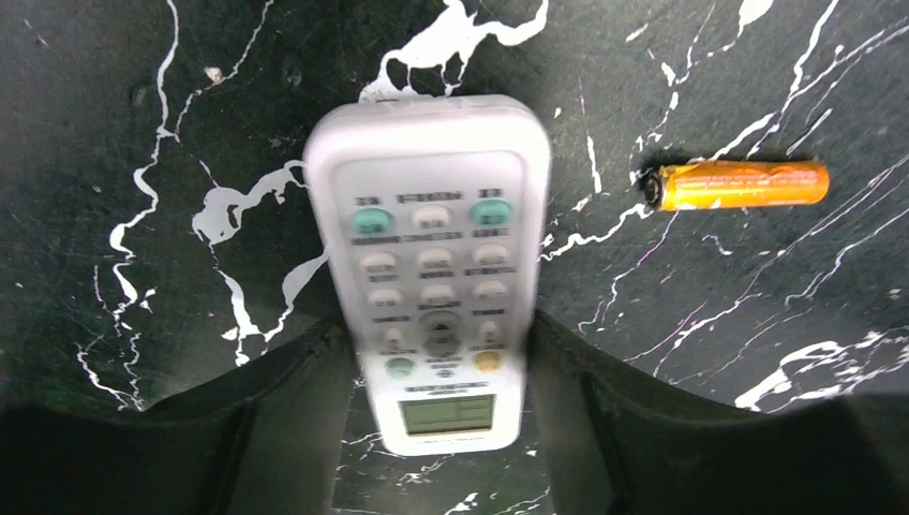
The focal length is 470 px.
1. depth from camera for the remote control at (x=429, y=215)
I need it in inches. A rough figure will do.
4 inches
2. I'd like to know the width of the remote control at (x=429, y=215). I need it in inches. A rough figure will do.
2 inches
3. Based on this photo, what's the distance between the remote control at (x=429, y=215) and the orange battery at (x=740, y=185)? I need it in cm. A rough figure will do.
8 centimeters
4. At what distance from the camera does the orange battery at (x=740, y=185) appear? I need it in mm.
112 millimeters
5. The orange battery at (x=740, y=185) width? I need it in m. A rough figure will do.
0.01 meters
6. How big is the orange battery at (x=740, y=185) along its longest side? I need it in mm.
45 millimeters
